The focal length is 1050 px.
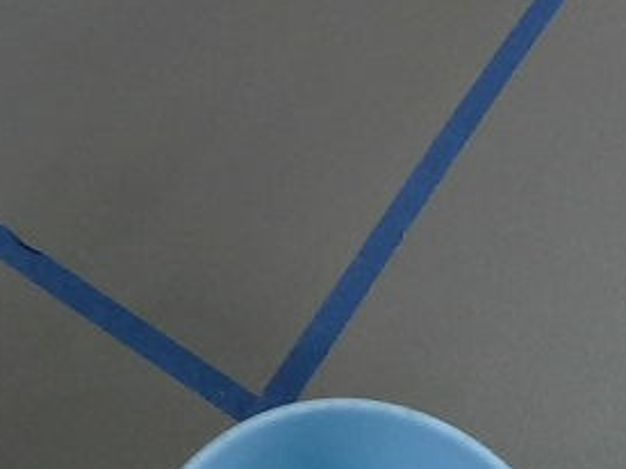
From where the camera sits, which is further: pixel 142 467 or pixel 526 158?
pixel 526 158

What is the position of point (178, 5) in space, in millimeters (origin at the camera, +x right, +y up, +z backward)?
(-51, 87, -395)

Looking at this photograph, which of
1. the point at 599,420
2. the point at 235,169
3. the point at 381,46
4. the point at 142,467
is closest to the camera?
the point at 142,467

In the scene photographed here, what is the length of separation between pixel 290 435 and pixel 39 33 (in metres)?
0.26

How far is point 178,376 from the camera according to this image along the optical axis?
32.0 cm

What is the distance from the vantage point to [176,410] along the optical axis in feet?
1.03

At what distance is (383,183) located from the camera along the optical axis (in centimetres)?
36.8

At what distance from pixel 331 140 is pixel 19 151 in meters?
0.11

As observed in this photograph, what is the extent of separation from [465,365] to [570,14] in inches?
6.47

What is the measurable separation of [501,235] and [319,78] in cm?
8.8

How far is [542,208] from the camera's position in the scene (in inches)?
14.66

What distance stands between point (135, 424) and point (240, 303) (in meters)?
0.05

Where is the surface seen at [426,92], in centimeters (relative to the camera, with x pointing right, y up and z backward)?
(4.2, 5.3, -39.1)

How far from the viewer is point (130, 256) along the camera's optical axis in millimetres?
338

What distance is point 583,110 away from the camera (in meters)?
0.40

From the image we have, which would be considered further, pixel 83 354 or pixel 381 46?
pixel 381 46

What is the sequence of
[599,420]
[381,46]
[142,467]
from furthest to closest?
[381,46]
[599,420]
[142,467]

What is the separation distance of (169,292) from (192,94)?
80 mm

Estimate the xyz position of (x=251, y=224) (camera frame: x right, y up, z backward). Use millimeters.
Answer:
(-21, 3, -351)

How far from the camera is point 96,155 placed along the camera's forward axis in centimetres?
35.5

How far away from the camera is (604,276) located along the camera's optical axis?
362 millimetres

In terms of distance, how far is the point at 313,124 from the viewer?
37.6 cm

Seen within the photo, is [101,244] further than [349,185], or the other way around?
[349,185]
